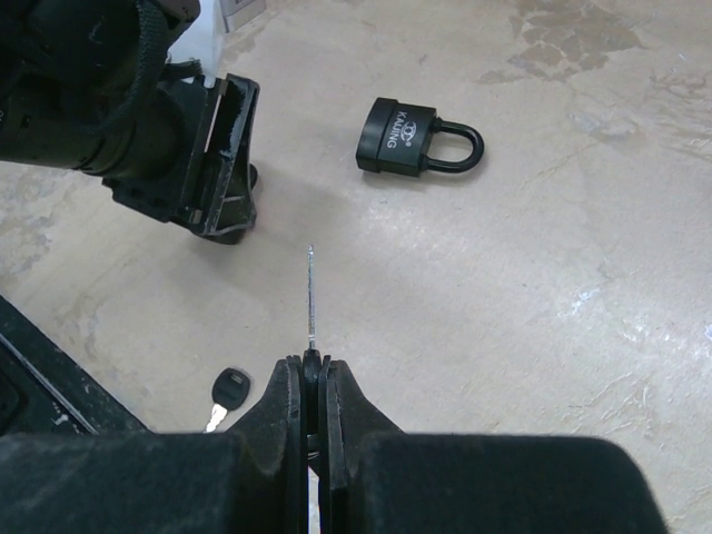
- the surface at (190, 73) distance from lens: 10.9 inches
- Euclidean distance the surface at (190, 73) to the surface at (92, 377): 10.0 inches
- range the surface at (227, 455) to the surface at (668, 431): 12.5 inches
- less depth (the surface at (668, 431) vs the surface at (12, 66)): the surface at (12, 66)
